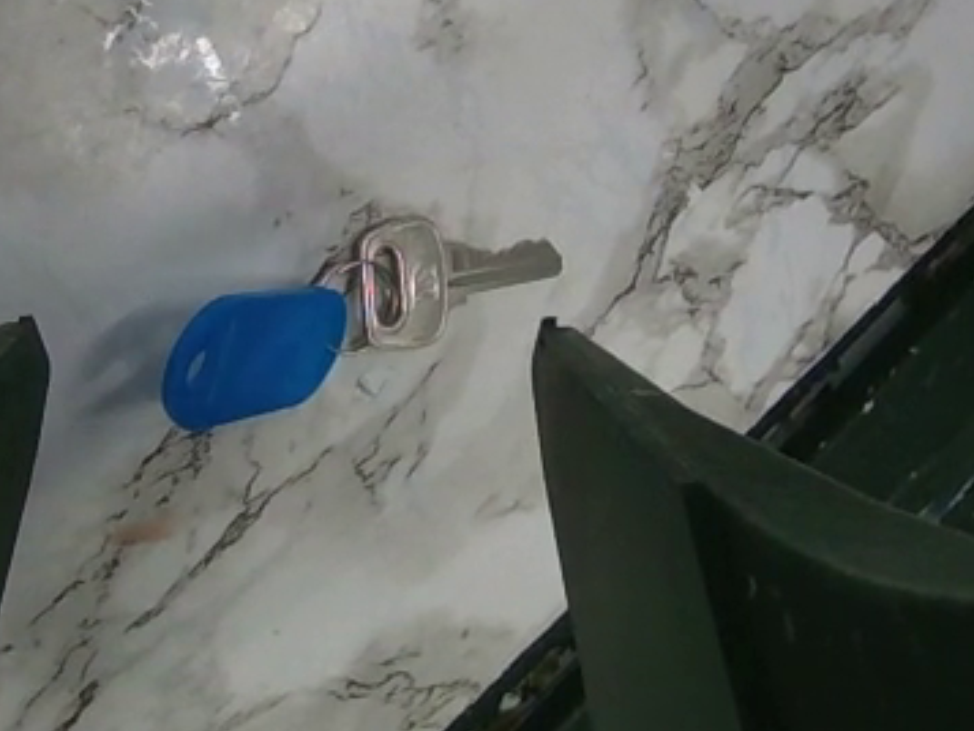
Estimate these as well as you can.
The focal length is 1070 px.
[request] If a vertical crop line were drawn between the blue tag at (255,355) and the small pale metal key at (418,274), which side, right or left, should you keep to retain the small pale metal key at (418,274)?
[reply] Right
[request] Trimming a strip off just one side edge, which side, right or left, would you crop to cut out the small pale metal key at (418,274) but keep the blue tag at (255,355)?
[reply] Right
